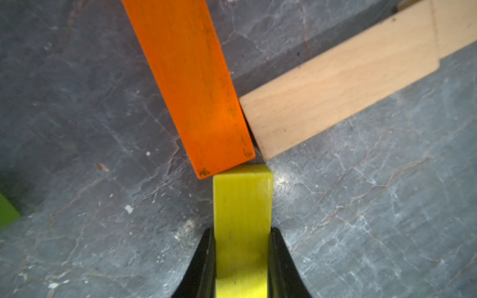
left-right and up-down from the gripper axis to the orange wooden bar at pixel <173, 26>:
left 3 cm / up 10 cm
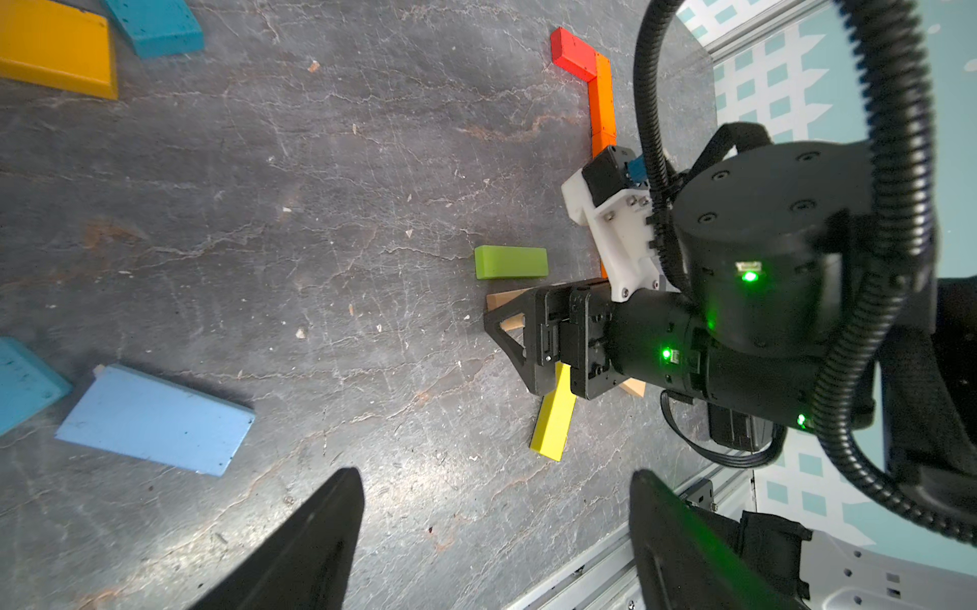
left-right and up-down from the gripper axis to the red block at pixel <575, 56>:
right 9 cm / up 14 cm
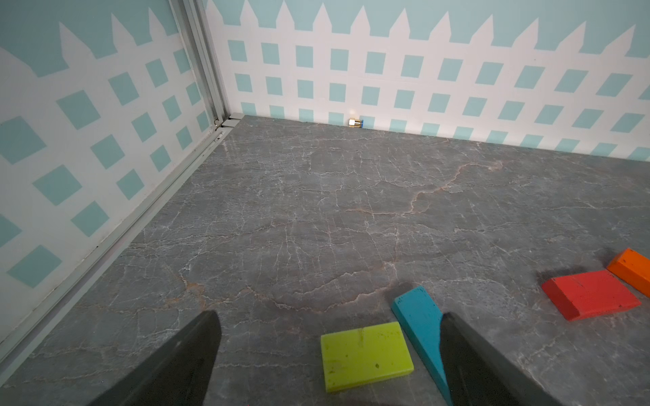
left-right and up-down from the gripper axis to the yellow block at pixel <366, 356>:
right 3 cm / down 7 cm
